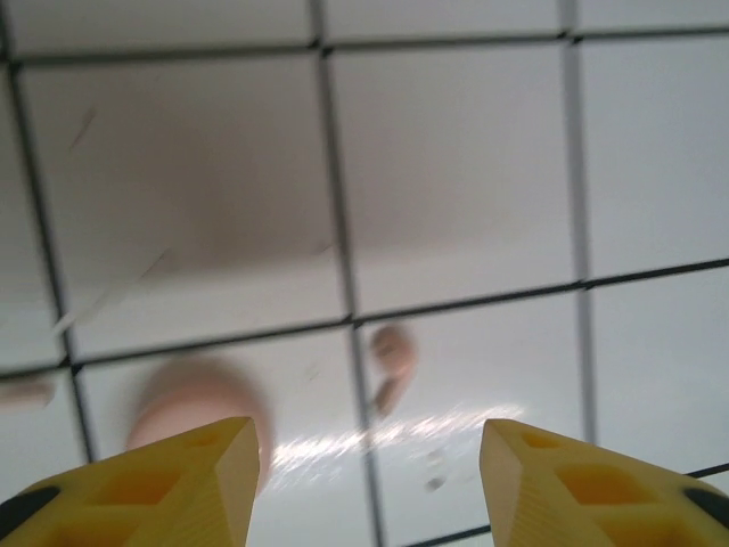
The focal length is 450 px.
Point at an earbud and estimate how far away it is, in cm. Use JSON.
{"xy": [393, 353], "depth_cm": 17.6}
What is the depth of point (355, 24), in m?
0.16
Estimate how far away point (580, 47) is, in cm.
17.8
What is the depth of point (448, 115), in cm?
17.1
